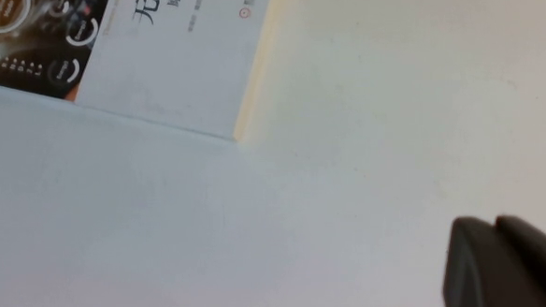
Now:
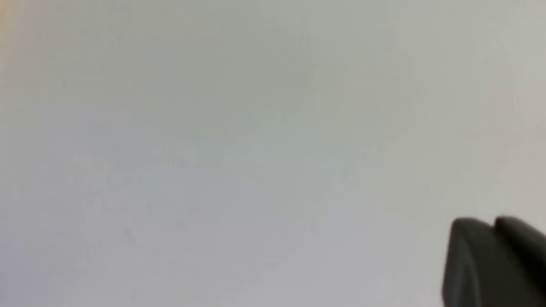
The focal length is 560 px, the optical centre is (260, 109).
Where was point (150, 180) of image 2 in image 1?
[456, 132]
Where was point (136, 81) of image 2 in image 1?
[435, 19]
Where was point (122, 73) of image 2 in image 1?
[420, 10]
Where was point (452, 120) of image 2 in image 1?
out of view
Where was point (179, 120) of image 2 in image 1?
[487, 64]
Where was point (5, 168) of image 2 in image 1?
[304, 113]
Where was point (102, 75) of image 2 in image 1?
[397, 13]
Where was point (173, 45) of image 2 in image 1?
out of view
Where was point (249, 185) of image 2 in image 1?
out of view
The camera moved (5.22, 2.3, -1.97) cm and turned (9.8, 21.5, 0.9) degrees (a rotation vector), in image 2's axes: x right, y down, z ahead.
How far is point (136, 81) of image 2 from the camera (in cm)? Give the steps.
Same point in image 1: (435, 19)
Lens distortion: small
With the camera's turn undone = (435, 19) rotated by (-9.8, -21.5, -0.9) degrees = (218, 117)
Parallax in x = 218 − 136 = 82 px
Pixels from centre = 218 − 260 = -42 px
Depth = (focal length × move right − pixels from centre × move ahead) ÷ parallax = (560 × 5.22 − (-42) × (-1.97)) ÷ 82 = (2923.2 − 82.74) ÷ 82 = 2840.46 ÷ 82 = 34.6 cm
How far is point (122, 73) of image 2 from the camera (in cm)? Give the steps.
Same point in image 1: (420, 10)
Lens distortion: small
With the camera's turn undone = (420, 10) rotated by (-9.8, -21.5, -0.9) degrees = (204, 109)
Parallax in x = 204 − 122 = 82 px
Pixels from centre = 204 − 260 = -56 px
Depth = (focal length × move right − pixels from centre × move ahead) ÷ parallax = (560 × 5.22 − (-56) × (-1.97)) ÷ 82 = (2923.2 − 110.32) ÷ 82 = 2812.88 ÷ 82 = 34.3 cm
